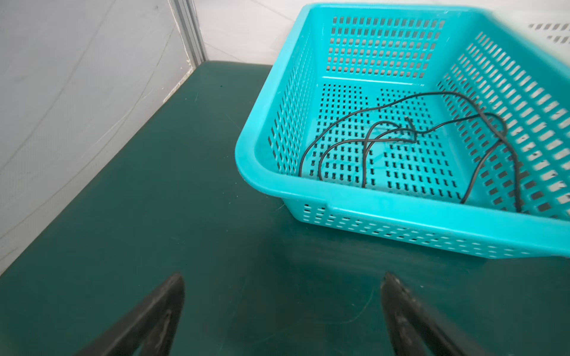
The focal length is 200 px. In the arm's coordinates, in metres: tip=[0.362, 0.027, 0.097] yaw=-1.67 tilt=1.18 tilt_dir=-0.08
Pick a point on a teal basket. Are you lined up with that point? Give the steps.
Teal basket: at (361, 56)
Where the gripper would land if it went straight down: (283, 315)
Offset right in the image ≈ 0.142 m
Offset up in the image ≈ 0.343 m
Image right, in the arm's axes = (cos(yaw), sin(yaw)) = (cos(-1.67), sin(-1.67)) = (-0.099, -0.995)
Image up, in the arm's axes = (-sin(yaw), cos(yaw)) = (0.995, -0.099)
Move = offset right × image right + offset up × image up = 0.142 × (-0.099, -0.995) + 0.343 × (0.995, -0.099) = (0.327, -0.175) m
New position = tip + move = (0.362, 0.027) + (0.327, -0.175) = (0.689, -0.148) m
Distance to move = √(0.327² + (-0.175)²) = 0.371 m
Lined up (within 0.02 m)? 0.371 ≥ 0.02, so no
